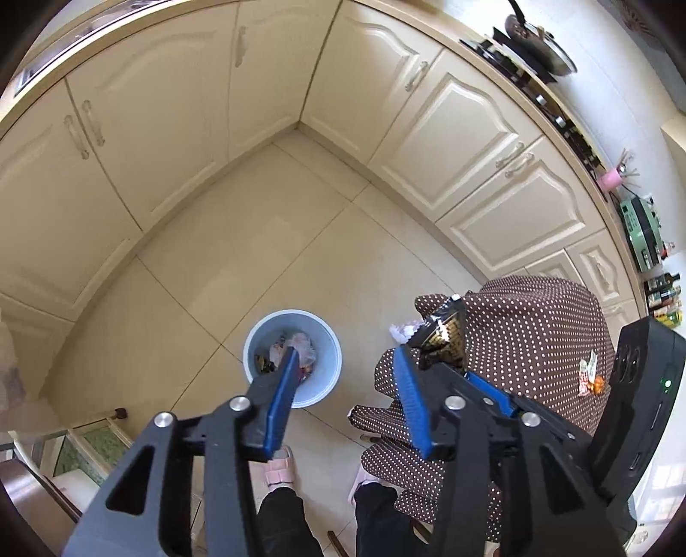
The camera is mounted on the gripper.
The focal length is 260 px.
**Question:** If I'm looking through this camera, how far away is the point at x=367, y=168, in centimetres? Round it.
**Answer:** 108cm

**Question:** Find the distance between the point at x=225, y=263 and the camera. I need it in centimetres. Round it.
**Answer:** 84cm

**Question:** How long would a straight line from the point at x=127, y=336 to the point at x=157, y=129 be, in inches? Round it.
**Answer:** 26in

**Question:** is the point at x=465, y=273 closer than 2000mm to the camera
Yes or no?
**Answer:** yes

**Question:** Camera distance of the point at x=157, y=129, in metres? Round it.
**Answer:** 0.44m

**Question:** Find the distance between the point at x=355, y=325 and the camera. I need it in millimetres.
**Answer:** 929mm

